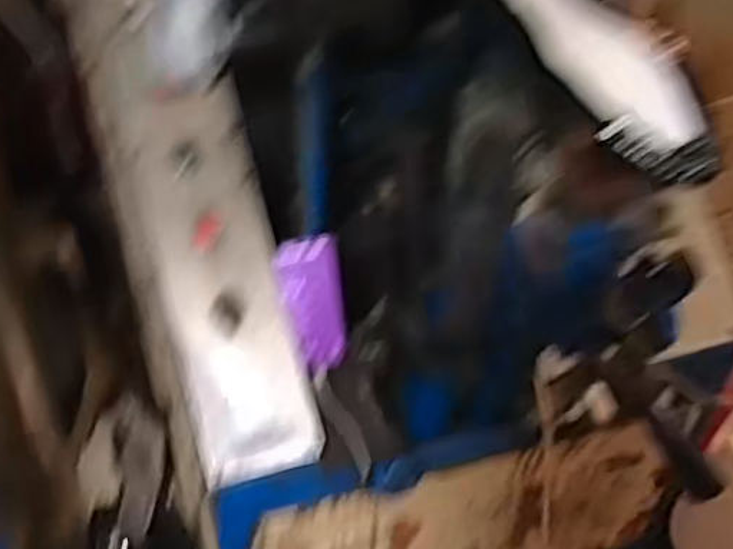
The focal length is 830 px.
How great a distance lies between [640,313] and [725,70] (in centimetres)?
161.6

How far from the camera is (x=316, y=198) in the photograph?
3.114 ft

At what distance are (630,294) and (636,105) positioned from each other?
161mm

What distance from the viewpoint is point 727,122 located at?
203.1 cm

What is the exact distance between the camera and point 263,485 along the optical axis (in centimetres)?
89.2

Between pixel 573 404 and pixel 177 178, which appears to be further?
pixel 573 404

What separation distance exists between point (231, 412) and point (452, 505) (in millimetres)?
346

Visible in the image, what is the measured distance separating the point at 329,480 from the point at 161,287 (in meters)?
0.283

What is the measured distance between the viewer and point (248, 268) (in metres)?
0.917

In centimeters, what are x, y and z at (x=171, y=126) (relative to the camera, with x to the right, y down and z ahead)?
(-21.7, -16.2, 90.0)

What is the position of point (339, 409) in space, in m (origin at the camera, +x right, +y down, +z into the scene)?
(-0.036, 0.160, 0.977)

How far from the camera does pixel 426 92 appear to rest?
1100mm

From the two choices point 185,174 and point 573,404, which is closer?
point 185,174

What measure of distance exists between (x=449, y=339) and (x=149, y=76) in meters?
0.461

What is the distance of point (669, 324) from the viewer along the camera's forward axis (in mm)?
730

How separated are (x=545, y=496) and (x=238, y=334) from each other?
1.503 feet

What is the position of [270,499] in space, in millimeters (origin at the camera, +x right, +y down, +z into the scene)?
(-110, 253, 912)

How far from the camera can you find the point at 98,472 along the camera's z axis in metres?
1.114

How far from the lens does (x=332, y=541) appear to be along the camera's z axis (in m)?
0.984

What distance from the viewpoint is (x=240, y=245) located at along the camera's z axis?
917 mm
